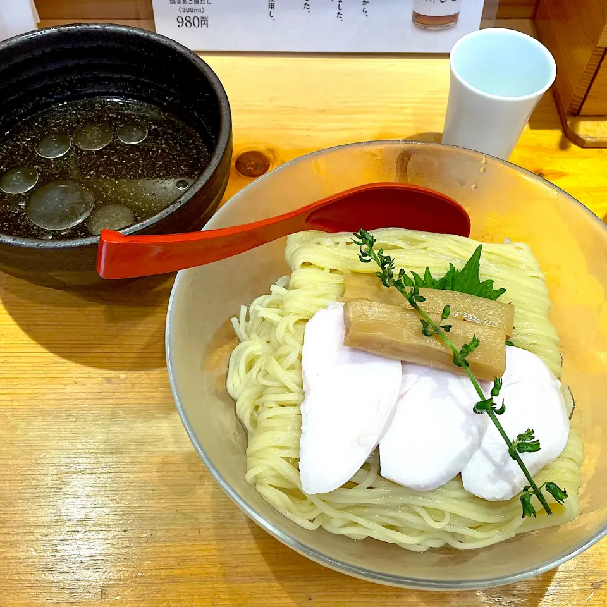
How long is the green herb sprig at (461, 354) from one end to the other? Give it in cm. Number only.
14.6
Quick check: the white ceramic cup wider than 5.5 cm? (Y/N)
Y
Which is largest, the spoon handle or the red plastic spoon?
red plastic spoon
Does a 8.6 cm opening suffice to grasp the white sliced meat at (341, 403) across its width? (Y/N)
Y
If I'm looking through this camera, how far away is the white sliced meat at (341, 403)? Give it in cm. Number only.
37.0
